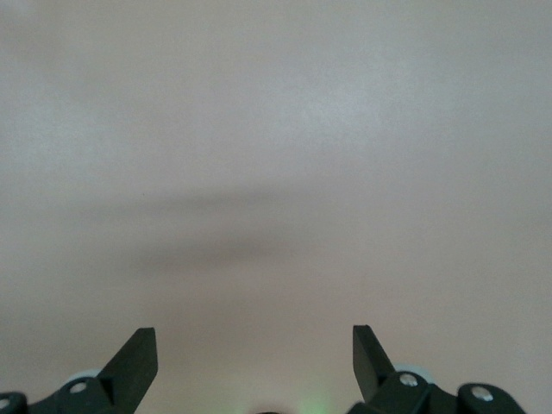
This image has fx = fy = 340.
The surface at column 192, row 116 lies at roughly 0.60m from the camera.
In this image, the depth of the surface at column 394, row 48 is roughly 0.57m.
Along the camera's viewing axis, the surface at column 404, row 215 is 0.63m out.
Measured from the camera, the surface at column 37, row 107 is 0.60m away.
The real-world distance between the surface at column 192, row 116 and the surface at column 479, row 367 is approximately 0.76m.
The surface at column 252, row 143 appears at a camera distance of 0.61m.
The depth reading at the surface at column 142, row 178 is 0.62m.
